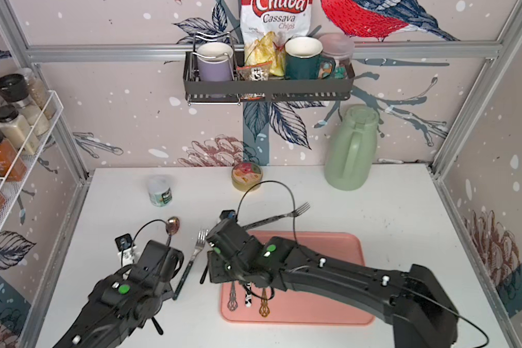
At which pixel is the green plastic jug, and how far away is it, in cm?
(349, 160), 103.1 cm
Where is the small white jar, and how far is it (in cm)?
(160, 187), 111.2 cm
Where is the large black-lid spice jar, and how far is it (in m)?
(13, 87), 0.796 m
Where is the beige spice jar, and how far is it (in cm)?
(12, 127), 77.0 cm
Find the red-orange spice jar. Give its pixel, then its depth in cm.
(1, 158), 72.2 cm
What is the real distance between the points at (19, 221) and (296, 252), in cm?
73.9
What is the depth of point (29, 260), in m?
0.99
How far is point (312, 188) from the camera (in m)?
1.20
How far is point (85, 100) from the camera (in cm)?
108.6
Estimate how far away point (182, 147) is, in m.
1.23
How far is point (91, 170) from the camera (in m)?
1.25
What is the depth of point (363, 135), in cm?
102.5
